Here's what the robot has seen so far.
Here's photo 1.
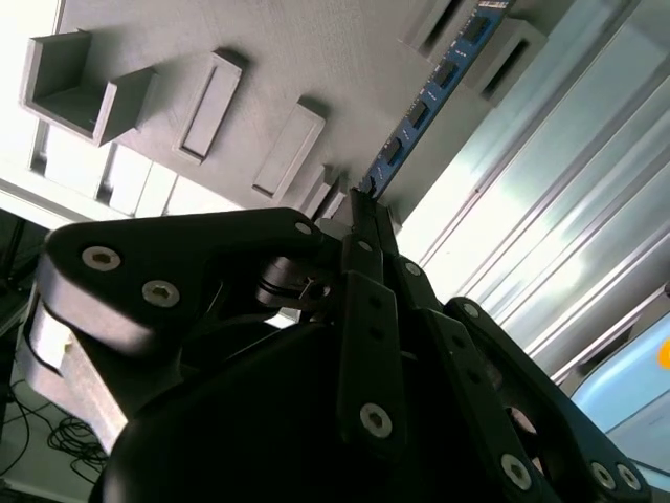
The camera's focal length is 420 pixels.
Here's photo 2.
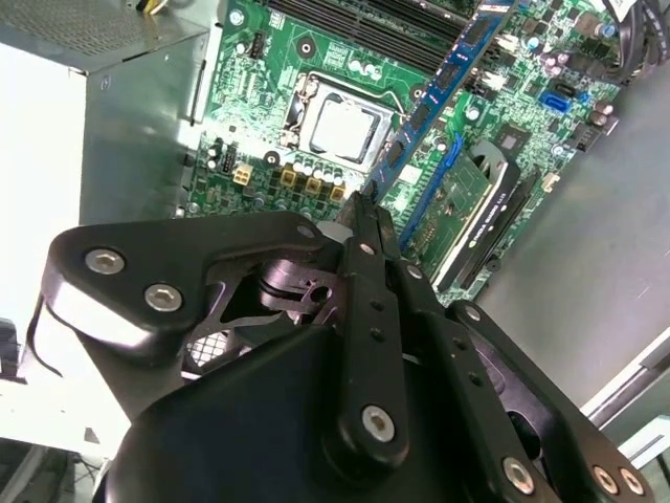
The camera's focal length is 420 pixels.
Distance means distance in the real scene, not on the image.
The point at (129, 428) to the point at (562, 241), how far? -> 28.4 cm
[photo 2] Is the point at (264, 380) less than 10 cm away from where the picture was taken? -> yep
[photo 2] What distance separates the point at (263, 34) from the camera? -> 24.5 cm
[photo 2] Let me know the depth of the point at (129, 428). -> 6.2 cm
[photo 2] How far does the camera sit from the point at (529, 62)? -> 25.3 cm
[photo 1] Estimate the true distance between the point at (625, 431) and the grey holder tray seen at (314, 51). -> 33.9 cm
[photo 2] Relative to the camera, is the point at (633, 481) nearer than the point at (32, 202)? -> yep
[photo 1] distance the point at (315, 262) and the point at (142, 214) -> 19.3 cm
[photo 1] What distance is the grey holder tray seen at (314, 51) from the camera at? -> 20.5 cm
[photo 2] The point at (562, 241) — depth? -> 27.6 cm
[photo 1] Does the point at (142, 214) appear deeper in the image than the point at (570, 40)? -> yep
